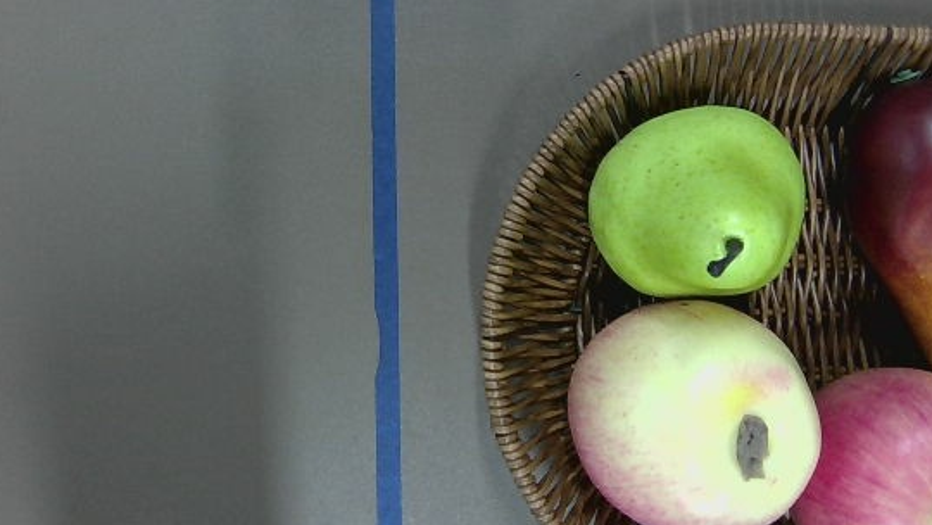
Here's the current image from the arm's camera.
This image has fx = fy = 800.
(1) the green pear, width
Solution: 2.9 inches
